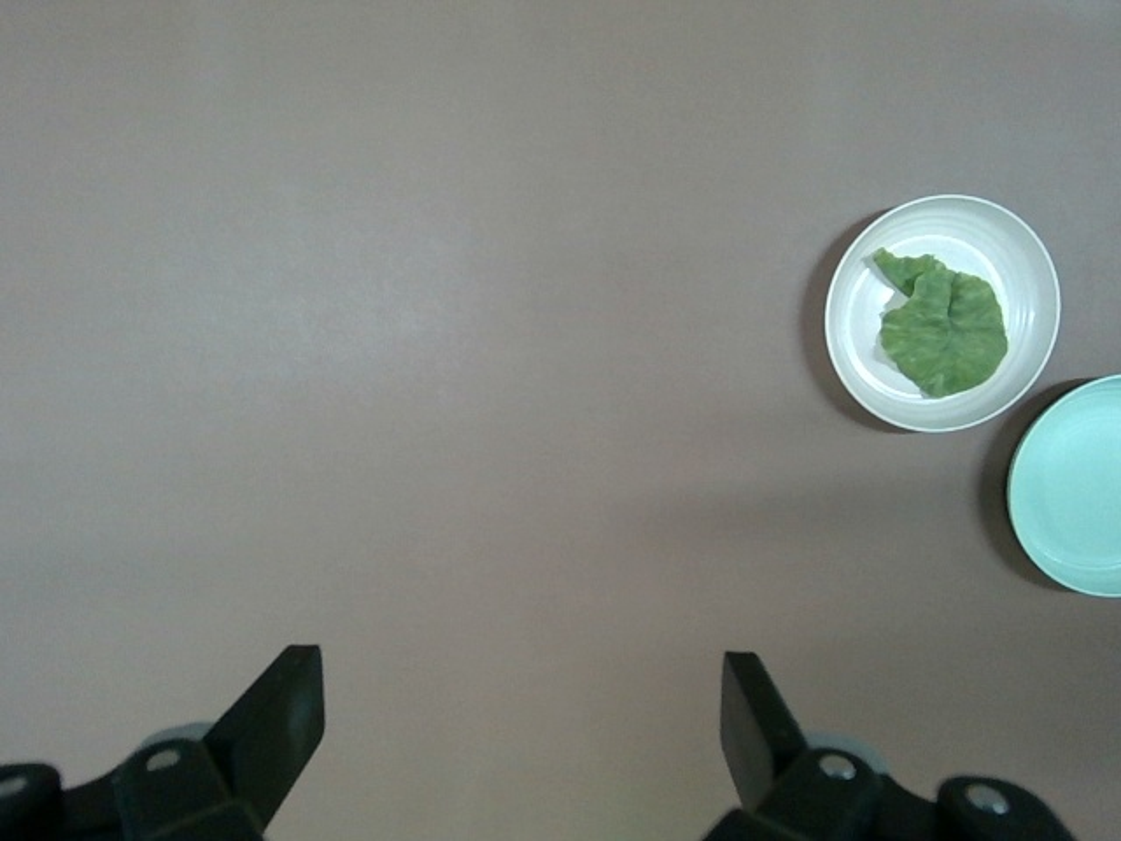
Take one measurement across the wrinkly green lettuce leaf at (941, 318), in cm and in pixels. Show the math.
Physical span ≈ 11.4 cm
Edges: (938, 261), (947, 394)
Apparent span = √((947 − 938)² + (394 − 261)²) = 133 px
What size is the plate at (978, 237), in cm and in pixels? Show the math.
Physical span ≈ 19.7 cm
Edges: (942, 195), (942, 430)
Apparent span = 430 − 195 = 235 px
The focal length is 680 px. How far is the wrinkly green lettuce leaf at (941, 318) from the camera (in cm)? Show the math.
Depth = focal length × physical span / apparent span = 680 × 11.4 / 133 = 58.3 cm
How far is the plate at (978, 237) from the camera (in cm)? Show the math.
Depth = focal length × physical span / apparent span = 680 × 19.7 / 235 = 57.0 cm
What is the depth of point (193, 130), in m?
0.576
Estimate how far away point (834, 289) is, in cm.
56.8
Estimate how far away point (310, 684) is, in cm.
14.6
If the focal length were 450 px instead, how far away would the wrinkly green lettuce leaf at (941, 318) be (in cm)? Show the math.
Depth = focal length × physical span / apparent span = 450 × 11.4 / 133 = 38.6 cm
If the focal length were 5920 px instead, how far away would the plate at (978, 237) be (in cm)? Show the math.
Depth = focal length × physical span / apparent span = 5920 × 19.7 / 235 = 496.3 cm
